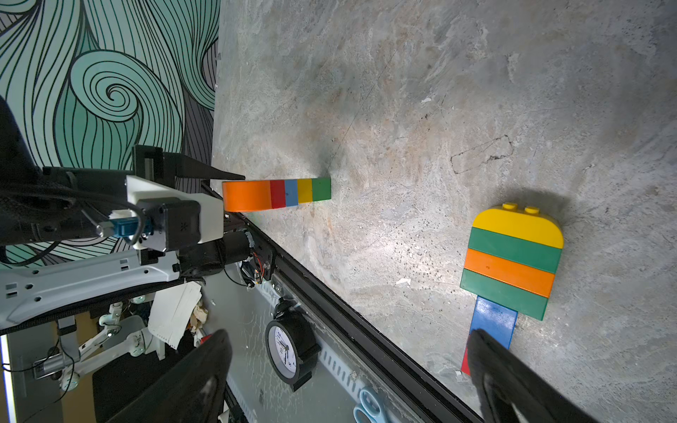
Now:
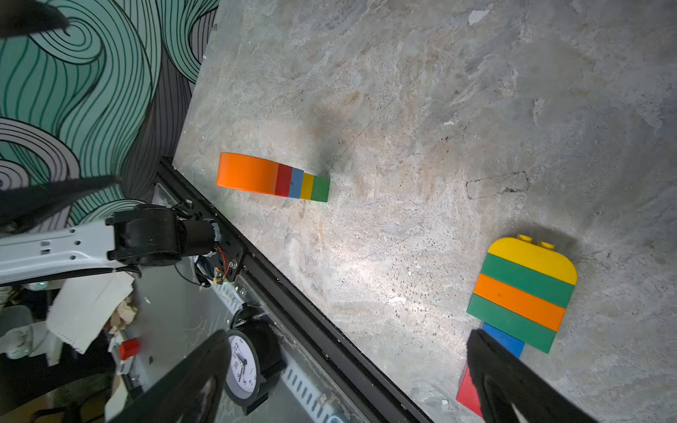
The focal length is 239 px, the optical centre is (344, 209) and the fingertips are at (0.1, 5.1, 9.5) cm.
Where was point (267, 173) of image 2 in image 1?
[262, 191]
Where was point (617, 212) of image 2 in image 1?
[612, 161]
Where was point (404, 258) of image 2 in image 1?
[403, 241]
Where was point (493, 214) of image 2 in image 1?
[480, 185]
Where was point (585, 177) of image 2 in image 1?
[571, 128]
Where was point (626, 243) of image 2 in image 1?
[625, 193]
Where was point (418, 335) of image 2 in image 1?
[426, 312]
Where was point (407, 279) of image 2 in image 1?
[409, 260]
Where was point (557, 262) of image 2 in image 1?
[540, 227]
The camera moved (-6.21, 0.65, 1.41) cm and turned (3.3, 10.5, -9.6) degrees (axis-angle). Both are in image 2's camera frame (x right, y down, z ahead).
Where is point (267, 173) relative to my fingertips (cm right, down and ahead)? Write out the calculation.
Match in image 1: (262, 191)
Lens distortion: small
Corrected for the turn = (262, 191) rotated by (-3.3, -10.5, 9.6) degrees = (213, 186)
Parallax in x = 213 − 267 = -54 px
Pixels from centre = 213 − 344 = -131 px
Depth = (focal length × move right − pixels from centre × move ahead) ÷ parallax = (239 × (-6.21) − (-131) × 1.41) ÷ (-54) = (-1484.19 − (-184.71)) ÷ (-54) = -1299.48 ÷ (-54) = 24.1 cm
Right of the camera ≈ -7.7 cm
Down from the camera ≈ -3.4 cm
From the fingertips = (right, down, depth) − fingertips = (-7.7, -3.4, 24.1) − (0.1, 5.1, 9.5) = (-7.8, -8.5, 14.6) cm
Is that point where the fingertips would close? no
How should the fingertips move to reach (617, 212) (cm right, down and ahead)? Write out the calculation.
Match in image 1: (612, 161)
Lens distortion: small
Corrected for the turn = (612, 161) rotated by (-3.3, -10.5, 9.6) degrees = (531, 216)
Parallax in x = 531 − 617 = -86 px
Pixels from centre = 531 − 344 = 187 px
Depth = (focal length × move right − pixels from centre × move ahead) ÷ parallax = (239 × (-6.21) − 187 × 1.41) ÷ (-86) = (-1484.19 − 263.67) ÷ (-86) = -1747.86 ÷ (-86) = 20.3 cm
Right of the camera = (x − centre x) × depth ÷ focal length = (617 − 344) × 20.3 ÷ 239 = 23.2 cm
Down from the camera = (y − centre y) × depth ÷ focal length = (212 − 209) × 20.3 ÷ 239 = 0.3 cm
From the fingertips = (right, down, depth) − fingertips = (23.2, 0.3, 20.3) − (0.1, 5.1, 9.5) = (23.1, -4.8, 10.8) cm
Is that point where the fingertips would close? no
